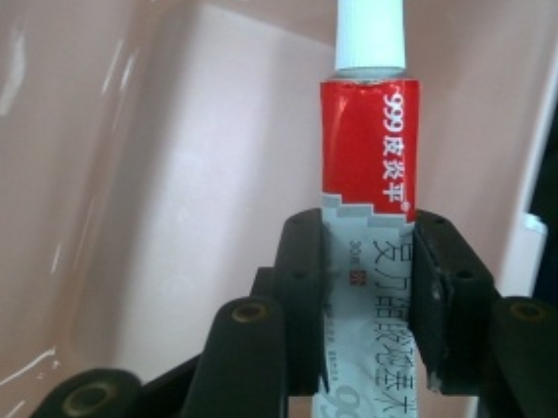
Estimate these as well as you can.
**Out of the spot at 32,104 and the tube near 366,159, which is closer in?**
The tube near 366,159

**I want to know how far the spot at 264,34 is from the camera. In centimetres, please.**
23.8 centimetres

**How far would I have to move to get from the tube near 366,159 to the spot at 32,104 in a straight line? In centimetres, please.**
19.1 centimetres

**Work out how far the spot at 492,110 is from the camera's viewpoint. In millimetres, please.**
151 millimetres

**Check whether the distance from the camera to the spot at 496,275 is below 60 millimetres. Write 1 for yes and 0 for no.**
0

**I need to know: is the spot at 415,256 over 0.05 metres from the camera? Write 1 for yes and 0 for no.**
1

